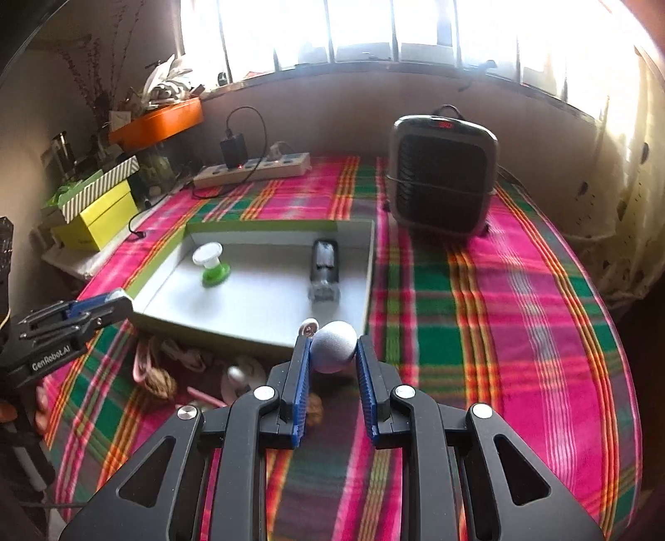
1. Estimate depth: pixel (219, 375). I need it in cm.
~17.7 cm
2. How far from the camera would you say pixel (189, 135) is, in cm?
~52.9 cm
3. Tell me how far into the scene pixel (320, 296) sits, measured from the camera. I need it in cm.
~21.5 cm
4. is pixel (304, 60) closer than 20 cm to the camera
no
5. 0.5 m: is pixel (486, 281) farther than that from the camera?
no
